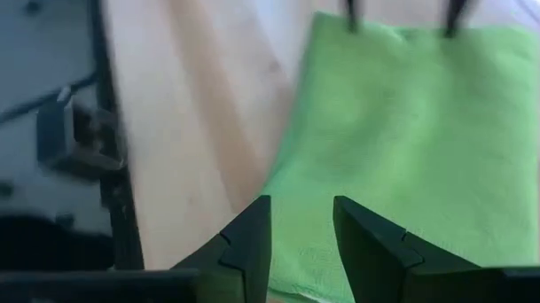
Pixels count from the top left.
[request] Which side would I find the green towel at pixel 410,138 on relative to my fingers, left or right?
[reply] I'd say right.
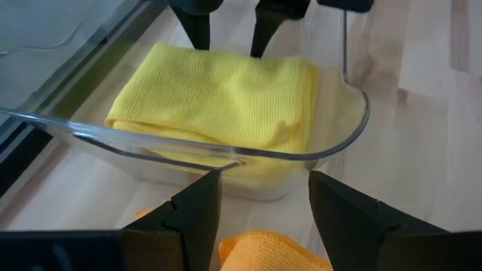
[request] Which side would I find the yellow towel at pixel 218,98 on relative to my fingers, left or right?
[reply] I'd say left.
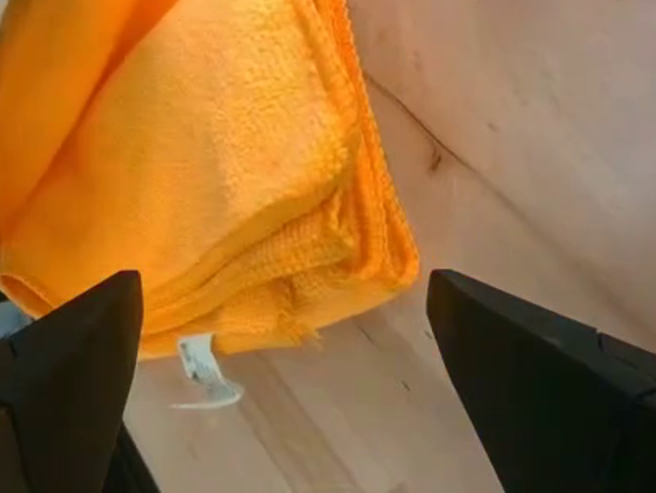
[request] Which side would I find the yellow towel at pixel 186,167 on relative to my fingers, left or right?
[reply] I'd say left.
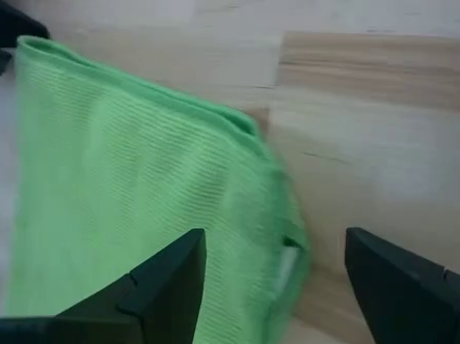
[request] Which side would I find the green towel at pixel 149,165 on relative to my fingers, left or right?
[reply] I'd say left.
